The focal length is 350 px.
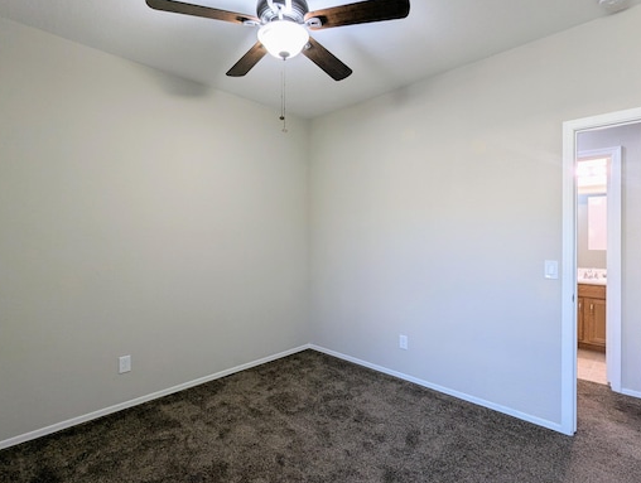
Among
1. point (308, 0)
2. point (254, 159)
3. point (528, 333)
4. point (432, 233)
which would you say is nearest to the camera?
point (308, 0)

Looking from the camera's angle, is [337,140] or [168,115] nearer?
[168,115]

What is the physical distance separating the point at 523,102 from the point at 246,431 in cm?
306

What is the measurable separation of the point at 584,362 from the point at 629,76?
2.98 meters

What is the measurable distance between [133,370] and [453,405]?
256 centimetres

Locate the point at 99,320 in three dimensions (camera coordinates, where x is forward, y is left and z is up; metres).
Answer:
(2.65, 1.65, -0.59)

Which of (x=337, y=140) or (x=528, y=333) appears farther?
(x=337, y=140)

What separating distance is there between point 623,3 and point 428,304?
2.39 m

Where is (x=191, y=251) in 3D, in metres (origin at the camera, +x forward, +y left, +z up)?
(3.16, 1.16, -0.08)

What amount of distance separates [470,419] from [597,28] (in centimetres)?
277

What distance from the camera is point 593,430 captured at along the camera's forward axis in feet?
7.91

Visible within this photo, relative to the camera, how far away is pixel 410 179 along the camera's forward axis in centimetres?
320

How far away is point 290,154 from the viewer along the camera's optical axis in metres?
3.96

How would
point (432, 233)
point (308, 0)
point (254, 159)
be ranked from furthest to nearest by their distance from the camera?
point (254, 159) → point (432, 233) → point (308, 0)

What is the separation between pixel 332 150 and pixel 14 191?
2748mm

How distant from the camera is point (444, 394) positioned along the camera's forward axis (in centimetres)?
298

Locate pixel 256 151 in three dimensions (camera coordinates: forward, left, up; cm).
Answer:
(363, 66, 94)

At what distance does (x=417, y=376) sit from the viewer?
3203 millimetres

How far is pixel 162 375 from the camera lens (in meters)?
3.00

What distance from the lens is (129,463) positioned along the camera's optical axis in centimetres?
212

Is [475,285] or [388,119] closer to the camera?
[475,285]

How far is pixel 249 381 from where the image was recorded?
326cm

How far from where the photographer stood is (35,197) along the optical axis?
2350 millimetres
